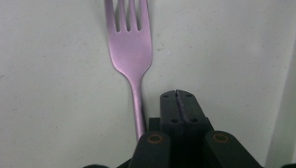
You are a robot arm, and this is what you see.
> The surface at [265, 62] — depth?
0.123 m
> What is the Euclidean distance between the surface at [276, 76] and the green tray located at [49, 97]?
0.138 m
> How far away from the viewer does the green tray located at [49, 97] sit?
0.109 m
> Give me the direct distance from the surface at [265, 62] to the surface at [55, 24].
0.130 m
